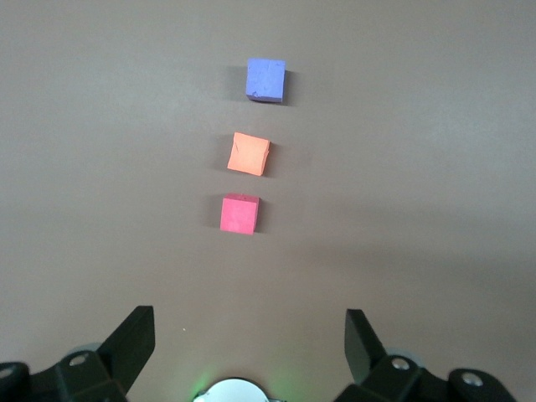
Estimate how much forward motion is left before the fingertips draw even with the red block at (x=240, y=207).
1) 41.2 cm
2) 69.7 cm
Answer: 1
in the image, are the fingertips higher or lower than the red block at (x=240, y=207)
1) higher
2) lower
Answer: 2
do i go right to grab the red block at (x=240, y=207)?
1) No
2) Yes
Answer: 1
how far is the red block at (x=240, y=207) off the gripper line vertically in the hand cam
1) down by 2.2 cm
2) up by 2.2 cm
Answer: 2
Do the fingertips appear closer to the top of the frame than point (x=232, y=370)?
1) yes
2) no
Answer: 1
